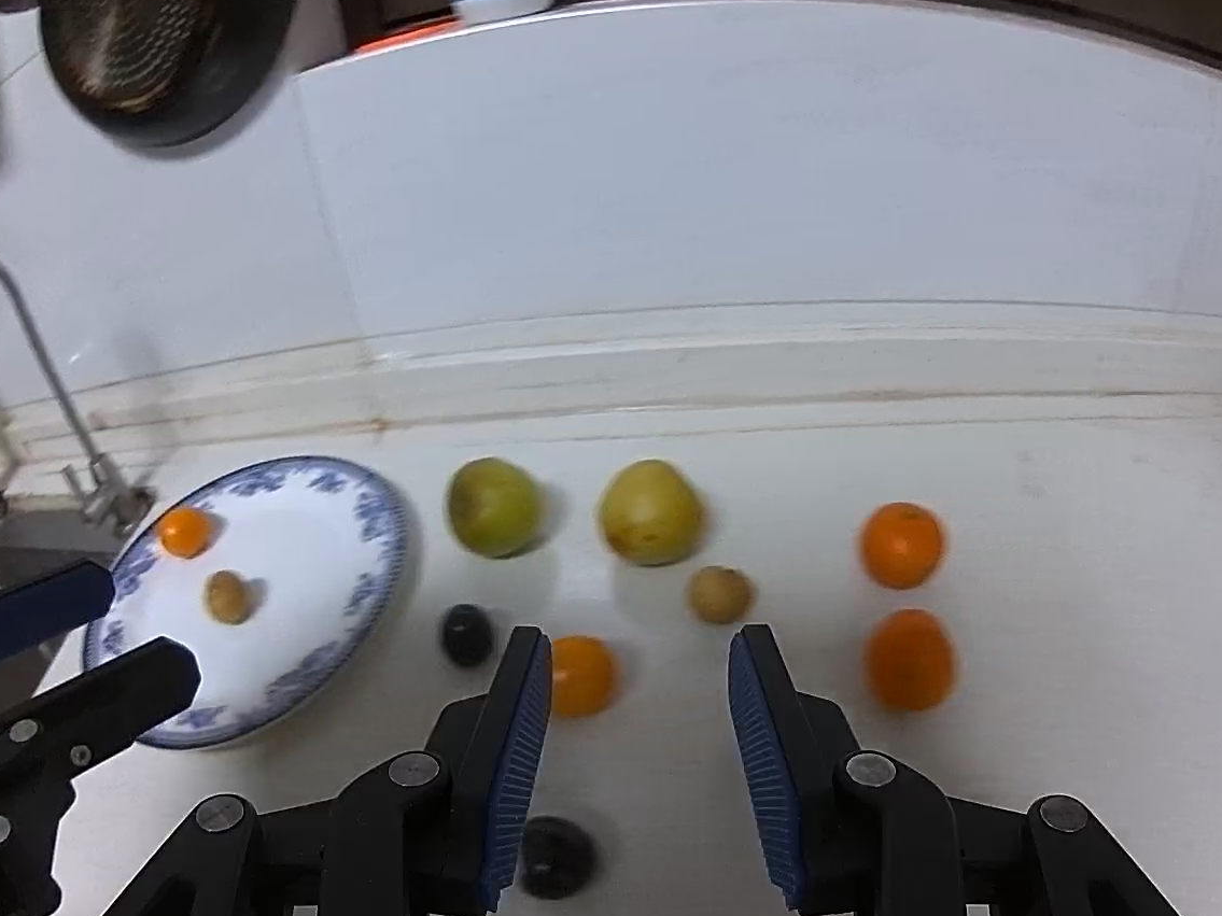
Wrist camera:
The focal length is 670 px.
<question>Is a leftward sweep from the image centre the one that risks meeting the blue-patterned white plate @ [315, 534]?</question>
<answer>Yes.</answer>
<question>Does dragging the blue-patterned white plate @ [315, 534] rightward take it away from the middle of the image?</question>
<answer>No.</answer>
